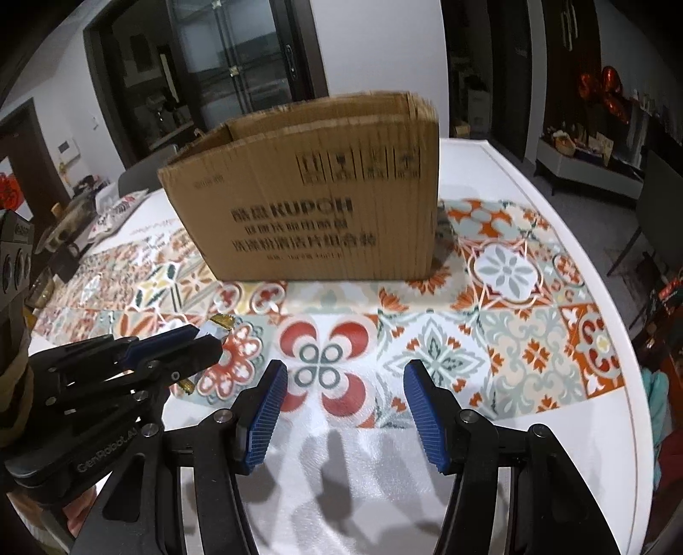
Query: Where in the image do you see the round white table, and how far from the camera (in centimetres)?
Result: (498, 175), 37.2 cm
Query: Tell me how much more distant the spot at pixel (453, 328) is than the spot at pixel (385, 473). In centimetres, please.
Result: 6.2 cm
Query: the camera and the spot at pixel (292, 141) more than 6 cm apart?
Result: yep
